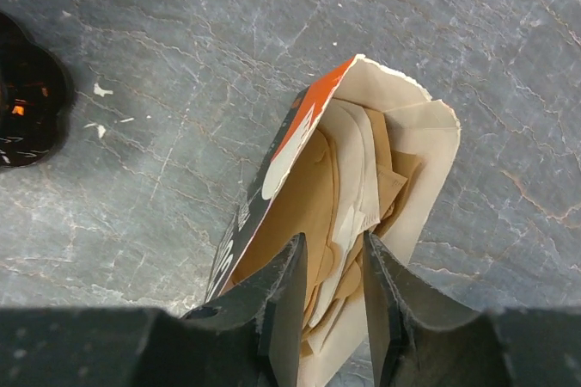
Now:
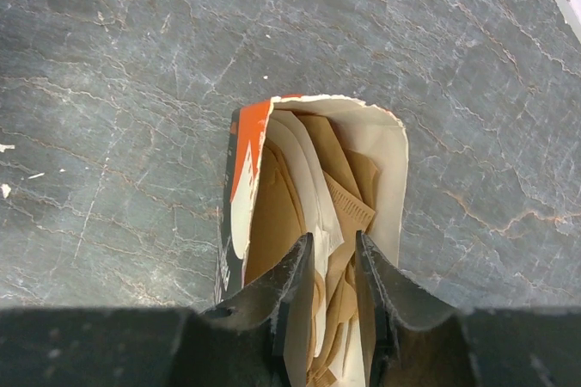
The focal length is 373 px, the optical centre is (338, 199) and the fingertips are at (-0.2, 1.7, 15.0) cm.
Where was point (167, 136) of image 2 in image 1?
[241, 92]
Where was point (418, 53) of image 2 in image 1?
[482, 30]
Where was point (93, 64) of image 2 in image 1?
[184, 22]
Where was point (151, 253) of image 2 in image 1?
[217, 202]
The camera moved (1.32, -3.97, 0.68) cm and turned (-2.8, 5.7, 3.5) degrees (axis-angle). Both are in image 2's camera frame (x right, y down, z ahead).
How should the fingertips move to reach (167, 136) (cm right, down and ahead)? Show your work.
Match in image 1: (241, 92)
Lens distortion: small
Corrected for the turn = (241, 92) rotated by (2.8, -5.7, -3.5) degrees = (191, 76)
Parallax in y = 76 − 136 = -60 px
Pixels from centre = 76 − 199 = -123 px
Depth = (focal length × move down − pixels from centre × move ahead) / parallax = (373 × (-3.97) − (-123) × 0.68) / (-60) = (-1480.81 − (-83.64)) / (-60) = -1397.17 / (-60) = 23.3 cm
Right of the camera = (x − centre x) × depth / focal length = (167 − 338) × 23.3 / 373 = -10.7 cm
Down from the camera = (y − centre y) × depth / focal length = (136 − 199) × 23.3 / 373 = -3.9 cm
From the fingertips = (right, down, depth) − fingertips = (-10.7, -3.9, 23.3) − (-0.2, 1.7, 15.0) = (-10.5, -5.6, 8.3) cm
Between the fingers? no
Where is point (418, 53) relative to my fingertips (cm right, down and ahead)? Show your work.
Match in image 1: (482, 30)
Lens distortion: small
Corrected for the turn = (482, 30) rotated by (2.8, -5.7, -3.5) degrees = (433, 6)
Parallax in y = 6 − 53 = -47 px
Pixels from centre = 6 − 199 = -193 px
Depth = (focal length × move down − pixels from centre × move ahead) / parallax = (373 × (-3.97) − (-193) × 0.68) / (-47) = (-1480.81 − (-131.24)) / (-47) = -1349.57 / (-47) = 28.7 cm
Right of the camera = (x − centre x) × depth / focal length = (418 − 338) × 28.7 / 373 = 6.2 cm
Down from the camera = (y − centre y) × depth / focal length = (53 − 199) × 28.7 / 373 = -11.2 cm
From the fingertips = (right, down, depth) − fingertips = (6.2, -11.2, 28.7) − (-0.2, 1.7, 15.0) = (6.4, -12.9, 13.7) cm
Between the fingers? no
